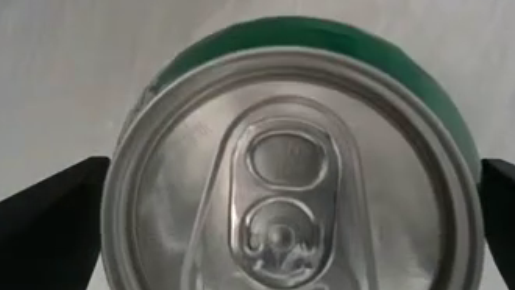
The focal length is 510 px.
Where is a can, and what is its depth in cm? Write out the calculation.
Location: (292, 215)
Endpoints: (105, 193), (475, 193)
Apparent size = 475 - 105 = 370 px
Actual size ≈ 6.5 cm
Depth = focal length * actual size / apparent size = 510 * 6.5 / 370 = 9.0 cm
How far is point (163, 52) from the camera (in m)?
0.203
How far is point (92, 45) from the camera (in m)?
0.208
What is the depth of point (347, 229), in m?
0.090
